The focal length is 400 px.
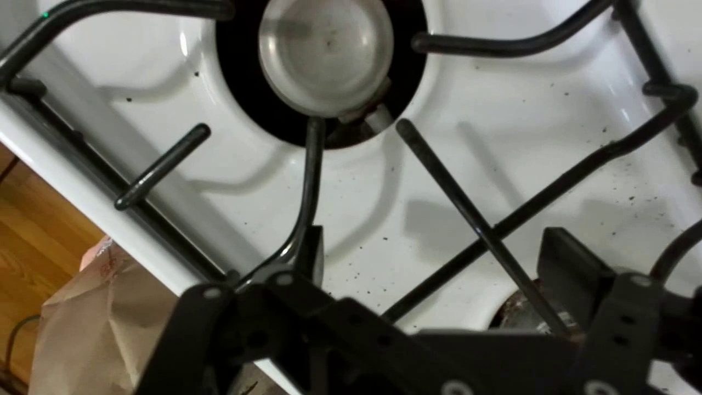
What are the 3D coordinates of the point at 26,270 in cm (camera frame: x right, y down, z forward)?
(-90.9, 20.0, 111.7)

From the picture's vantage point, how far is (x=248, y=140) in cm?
20.8

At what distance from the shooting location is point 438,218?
0.23 meters

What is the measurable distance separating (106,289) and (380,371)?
1.639 ft

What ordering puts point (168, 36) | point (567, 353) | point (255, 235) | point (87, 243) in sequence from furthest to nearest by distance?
1. point (87, 243)
2. point (255, 235)
3. point (168, 36)
4. point (567, 353)

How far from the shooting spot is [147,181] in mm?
159

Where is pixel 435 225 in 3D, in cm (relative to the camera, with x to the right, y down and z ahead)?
(4.7, 1.6, 23.2)

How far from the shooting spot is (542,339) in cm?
9.4

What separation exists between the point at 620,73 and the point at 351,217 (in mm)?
164

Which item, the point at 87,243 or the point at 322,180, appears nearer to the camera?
the point at 322,180

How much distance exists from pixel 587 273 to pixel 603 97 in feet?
0.44

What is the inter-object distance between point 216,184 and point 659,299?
0.623 ft

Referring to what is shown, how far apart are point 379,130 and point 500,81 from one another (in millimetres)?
68

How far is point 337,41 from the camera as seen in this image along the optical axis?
18.7 cm

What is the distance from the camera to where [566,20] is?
200 mm

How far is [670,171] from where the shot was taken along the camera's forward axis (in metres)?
0.23

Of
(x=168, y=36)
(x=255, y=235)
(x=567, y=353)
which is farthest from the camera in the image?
(x=255, y=235)

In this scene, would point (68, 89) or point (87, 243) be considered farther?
point (87, 243)

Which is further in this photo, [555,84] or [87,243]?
[87,243]

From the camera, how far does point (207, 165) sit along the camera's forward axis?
0.689 ft

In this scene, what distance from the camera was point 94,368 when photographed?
372 millimetres

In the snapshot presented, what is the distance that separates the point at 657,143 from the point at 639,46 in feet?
0.20

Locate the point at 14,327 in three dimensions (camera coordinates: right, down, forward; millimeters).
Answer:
(-983, 372, 1167)
